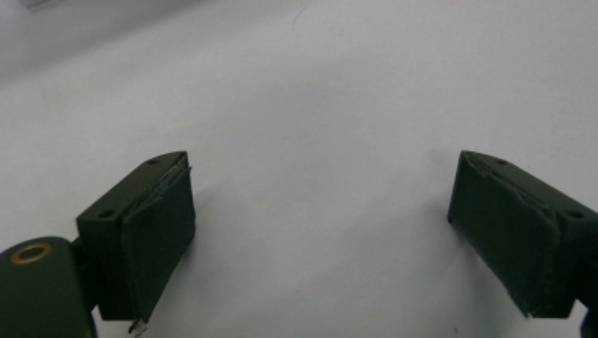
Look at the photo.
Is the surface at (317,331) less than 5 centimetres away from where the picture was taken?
no
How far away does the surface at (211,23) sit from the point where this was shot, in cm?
14.3 centimetres
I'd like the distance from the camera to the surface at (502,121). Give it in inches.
4.7 inches
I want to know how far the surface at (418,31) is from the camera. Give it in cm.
14.1 centimetres
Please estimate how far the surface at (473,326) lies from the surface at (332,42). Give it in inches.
4.4 inches
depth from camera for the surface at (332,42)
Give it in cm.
13.8 centimetres
